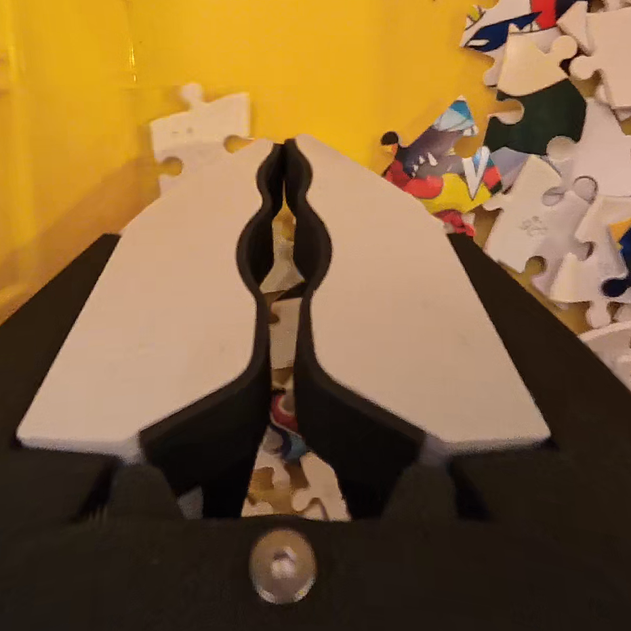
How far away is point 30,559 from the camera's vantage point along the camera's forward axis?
55 millimetres

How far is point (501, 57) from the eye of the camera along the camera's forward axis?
12.7 cm

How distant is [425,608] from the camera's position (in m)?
0.054

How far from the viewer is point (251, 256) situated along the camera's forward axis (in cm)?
9.5

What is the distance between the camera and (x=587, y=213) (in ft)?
0.442

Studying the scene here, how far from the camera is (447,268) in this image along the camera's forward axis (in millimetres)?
89

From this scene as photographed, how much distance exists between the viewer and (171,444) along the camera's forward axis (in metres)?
0.069

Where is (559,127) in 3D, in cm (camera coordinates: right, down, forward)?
(6.0, -4.7, 13.0)

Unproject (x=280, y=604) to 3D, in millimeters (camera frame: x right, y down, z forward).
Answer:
(-3, 23, 54)

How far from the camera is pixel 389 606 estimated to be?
0.054m

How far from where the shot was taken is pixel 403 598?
2.15 inches

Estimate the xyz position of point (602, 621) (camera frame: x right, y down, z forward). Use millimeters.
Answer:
(24, 24, 54)
